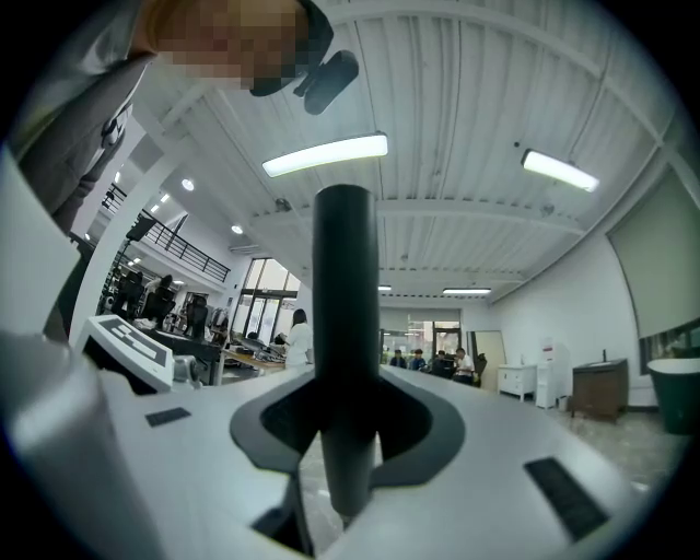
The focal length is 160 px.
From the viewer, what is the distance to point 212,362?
143.9 cm

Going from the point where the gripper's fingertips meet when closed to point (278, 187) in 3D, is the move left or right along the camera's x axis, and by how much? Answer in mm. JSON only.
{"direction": "left", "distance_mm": 966}

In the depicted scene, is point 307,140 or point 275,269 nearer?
point 307,140

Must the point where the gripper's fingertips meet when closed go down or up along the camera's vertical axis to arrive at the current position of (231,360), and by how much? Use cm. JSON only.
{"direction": "down", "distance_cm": 148.9}

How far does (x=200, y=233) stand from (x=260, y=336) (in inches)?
212.76

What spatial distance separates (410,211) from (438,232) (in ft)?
2.74

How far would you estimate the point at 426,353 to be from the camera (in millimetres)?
4661

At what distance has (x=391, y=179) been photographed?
1688 millimetres

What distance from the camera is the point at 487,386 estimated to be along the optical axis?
10.396 ft

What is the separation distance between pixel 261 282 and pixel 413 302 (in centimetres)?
653.4

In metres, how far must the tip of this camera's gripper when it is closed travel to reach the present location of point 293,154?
1.67

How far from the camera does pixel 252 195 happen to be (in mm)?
2029

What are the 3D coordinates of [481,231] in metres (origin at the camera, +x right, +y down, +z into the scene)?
(2.009, -0.795, 2.113)

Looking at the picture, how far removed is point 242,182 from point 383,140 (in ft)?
6.28

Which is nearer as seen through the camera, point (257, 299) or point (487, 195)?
point (487, 195)

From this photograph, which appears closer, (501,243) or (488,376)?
(501,243)

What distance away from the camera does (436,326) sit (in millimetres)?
4875

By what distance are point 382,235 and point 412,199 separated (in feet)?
2.83

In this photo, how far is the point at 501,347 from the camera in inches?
138.19

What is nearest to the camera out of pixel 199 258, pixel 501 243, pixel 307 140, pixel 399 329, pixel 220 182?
pixel 307 140

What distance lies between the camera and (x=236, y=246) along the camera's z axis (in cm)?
729.6

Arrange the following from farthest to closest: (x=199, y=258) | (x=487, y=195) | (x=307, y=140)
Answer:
(x=199, y=258) → (x=487, y=195) → (x=307, y=140)

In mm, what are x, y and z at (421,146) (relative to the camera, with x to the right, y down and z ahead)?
(673, -1319, 1257)

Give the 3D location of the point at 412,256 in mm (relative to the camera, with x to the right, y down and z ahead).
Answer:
(1184, -508, 3075)

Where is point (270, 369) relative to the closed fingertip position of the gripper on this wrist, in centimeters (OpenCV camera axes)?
(-96.5, 98.5, 163.4)

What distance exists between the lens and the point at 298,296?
235.59 inches

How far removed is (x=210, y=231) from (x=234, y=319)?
14.242 ft
